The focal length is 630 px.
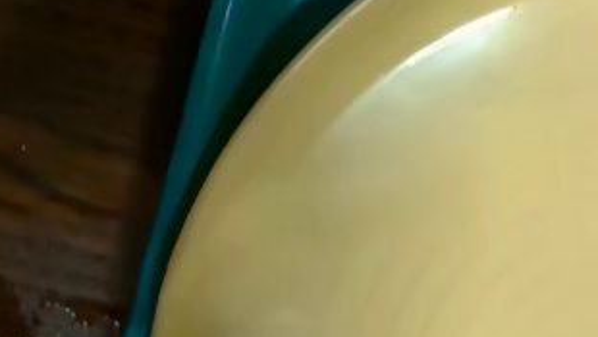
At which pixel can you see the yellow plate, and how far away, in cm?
(519, 197), 13.2 cm

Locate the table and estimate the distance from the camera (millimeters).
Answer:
(29, 156), 121 millimeters

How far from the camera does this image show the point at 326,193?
12.5 centimetres

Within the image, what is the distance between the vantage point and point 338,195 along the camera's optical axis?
0.125 meters

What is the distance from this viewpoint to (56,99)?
0.120 metres

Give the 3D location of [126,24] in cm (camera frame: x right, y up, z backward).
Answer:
(-3.3, 2.8, -11.9)

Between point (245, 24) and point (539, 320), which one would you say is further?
point (539, 320)

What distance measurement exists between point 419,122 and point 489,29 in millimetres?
21

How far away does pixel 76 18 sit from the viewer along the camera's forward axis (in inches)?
4.62

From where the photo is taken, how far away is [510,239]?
5.29 inches

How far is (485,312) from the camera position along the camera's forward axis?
13.7cm

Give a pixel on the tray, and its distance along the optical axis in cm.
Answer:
[259, 24], 11.9 cm

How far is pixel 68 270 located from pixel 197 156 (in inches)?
1.48

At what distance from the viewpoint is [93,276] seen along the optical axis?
12.7 cm

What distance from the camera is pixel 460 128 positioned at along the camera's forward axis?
5.00 inches

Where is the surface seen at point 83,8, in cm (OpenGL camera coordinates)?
(-4.1, 3.0, -11.7)

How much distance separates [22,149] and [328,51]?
6.3cm

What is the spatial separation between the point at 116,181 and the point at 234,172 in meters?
0.025
